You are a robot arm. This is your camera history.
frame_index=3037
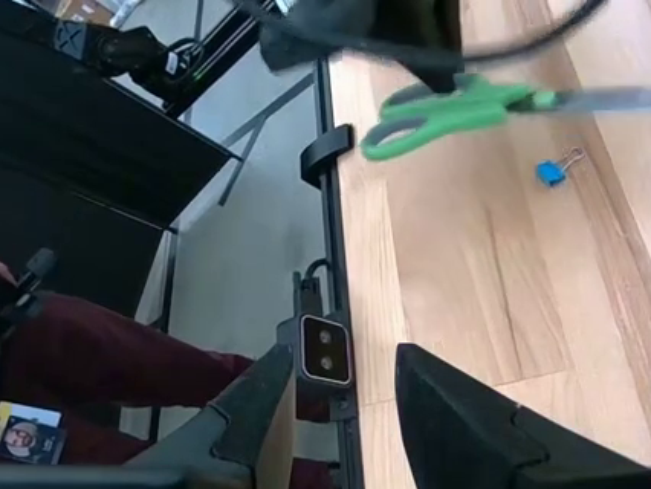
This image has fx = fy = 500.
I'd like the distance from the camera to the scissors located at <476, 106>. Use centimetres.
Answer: 26.5
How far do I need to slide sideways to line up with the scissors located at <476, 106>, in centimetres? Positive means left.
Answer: -8.6
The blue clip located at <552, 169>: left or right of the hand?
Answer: right
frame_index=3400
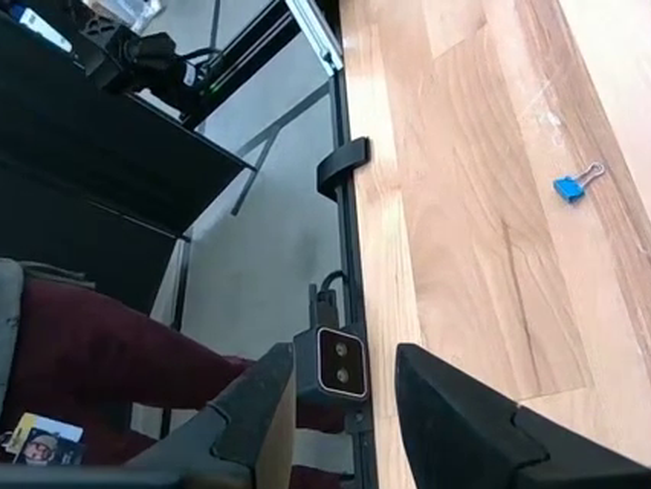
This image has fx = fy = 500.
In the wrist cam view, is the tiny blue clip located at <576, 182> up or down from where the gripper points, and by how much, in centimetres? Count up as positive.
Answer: 0.8
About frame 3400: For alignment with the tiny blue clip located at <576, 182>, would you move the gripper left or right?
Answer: right
